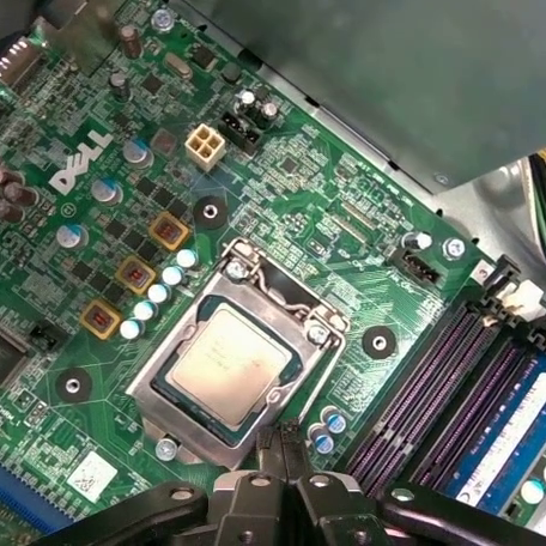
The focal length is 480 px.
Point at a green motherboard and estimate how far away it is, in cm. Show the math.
Position in the image: (329, 217)
Opposite edges: (9, 470), (289, 100)
Apparent size = sqrt((289 - 9)^2 + (470 - 100)^2) = 464 px
Real size: about 15.9 cm
Depth = focal length * real size / apparent size = 480 * 15.9 / 464 = 16.4 cm
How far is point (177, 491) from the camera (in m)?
0.102
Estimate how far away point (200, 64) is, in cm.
16.8
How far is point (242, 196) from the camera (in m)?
0.167
